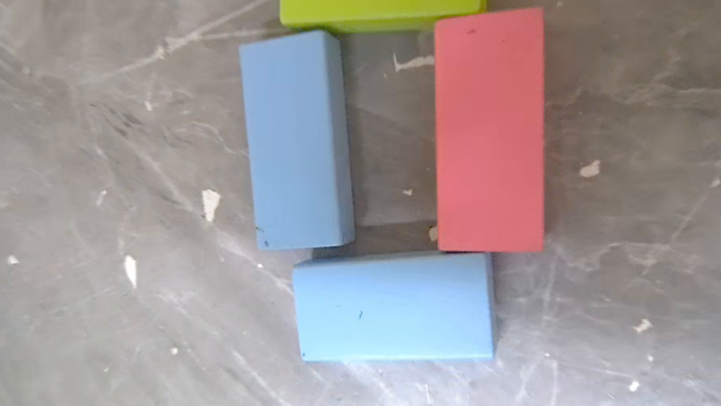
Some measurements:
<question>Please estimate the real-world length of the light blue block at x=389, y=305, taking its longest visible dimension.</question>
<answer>around 58 millimeters</answer>
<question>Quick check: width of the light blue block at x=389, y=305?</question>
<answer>around 29 millimeters</answer>
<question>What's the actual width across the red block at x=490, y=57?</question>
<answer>around 28 millimeters</answer>
